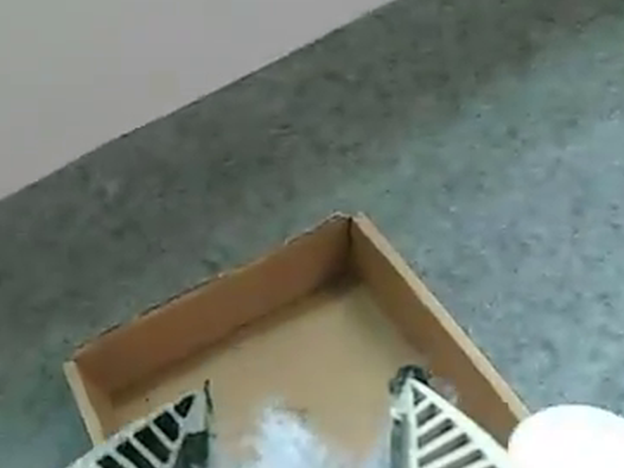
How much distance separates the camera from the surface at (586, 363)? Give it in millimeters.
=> 354mm
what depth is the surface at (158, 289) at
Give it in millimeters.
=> 403mm
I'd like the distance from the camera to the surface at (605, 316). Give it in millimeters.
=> 368mm
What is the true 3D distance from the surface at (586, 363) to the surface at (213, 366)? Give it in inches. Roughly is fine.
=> 7in
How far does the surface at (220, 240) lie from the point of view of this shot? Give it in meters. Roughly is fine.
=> 0.42m
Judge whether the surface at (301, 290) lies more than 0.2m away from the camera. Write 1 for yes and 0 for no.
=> 1
